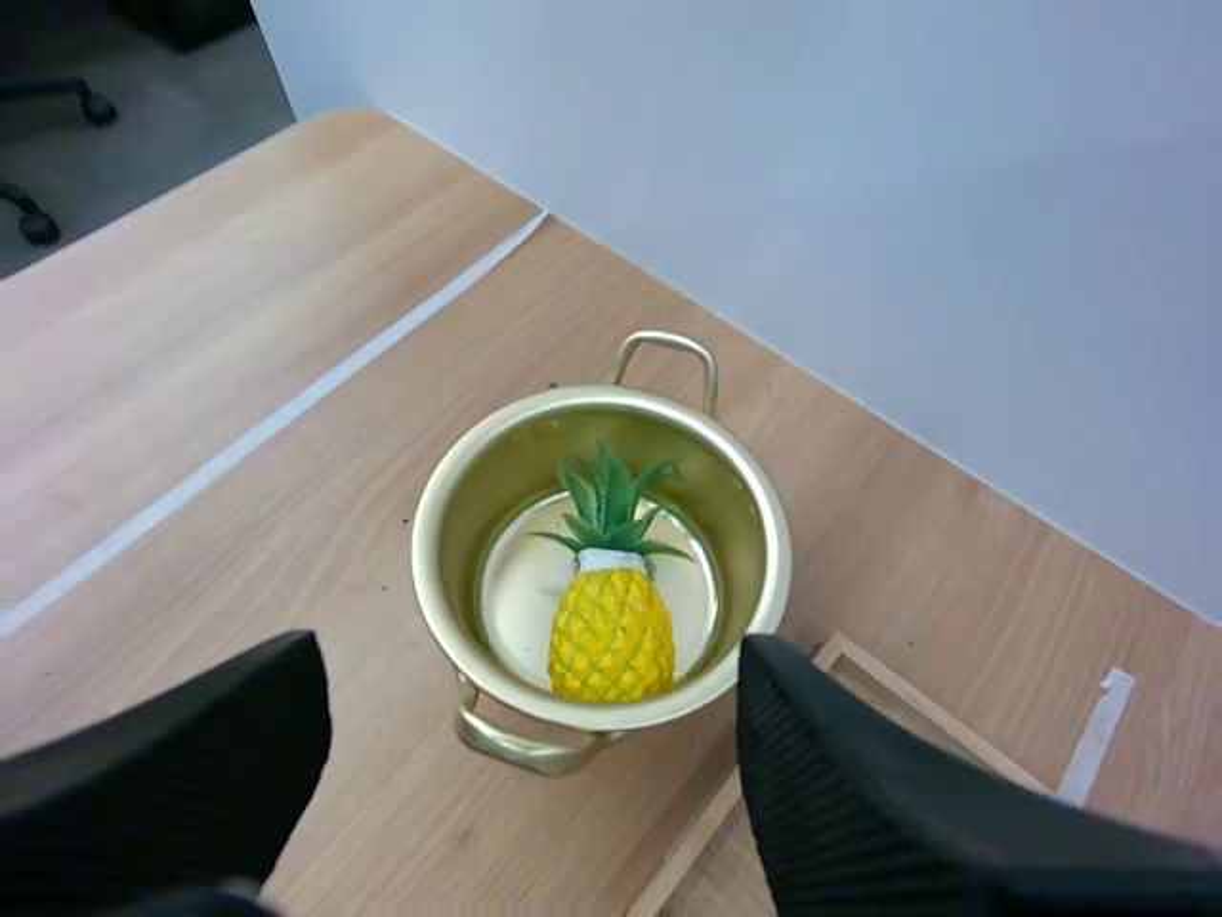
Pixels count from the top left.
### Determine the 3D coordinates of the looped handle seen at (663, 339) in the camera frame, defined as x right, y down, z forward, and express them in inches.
(0.9, -2.4, 14.4)

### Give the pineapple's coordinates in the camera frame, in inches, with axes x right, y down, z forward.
(-0.1, 2.9, 12.4)

